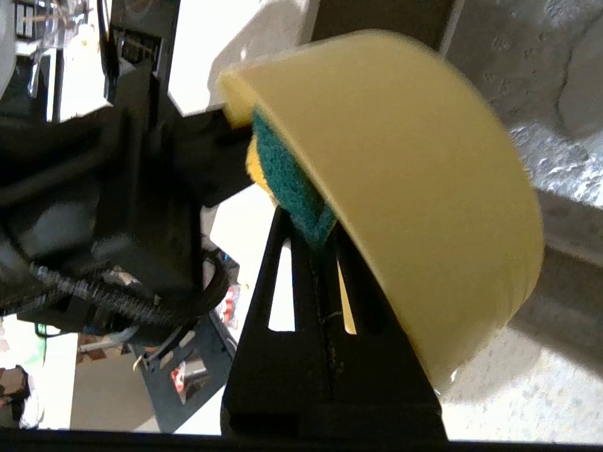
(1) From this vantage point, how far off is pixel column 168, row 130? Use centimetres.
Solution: 16.4 cm
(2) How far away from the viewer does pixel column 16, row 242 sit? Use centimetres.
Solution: 15.4 cm
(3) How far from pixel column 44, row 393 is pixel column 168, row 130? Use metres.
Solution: 1.713 m
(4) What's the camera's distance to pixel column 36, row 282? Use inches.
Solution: 6.6 in
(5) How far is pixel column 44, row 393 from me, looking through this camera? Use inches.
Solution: 56.9 in
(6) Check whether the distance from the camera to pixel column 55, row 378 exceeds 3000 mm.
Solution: nope
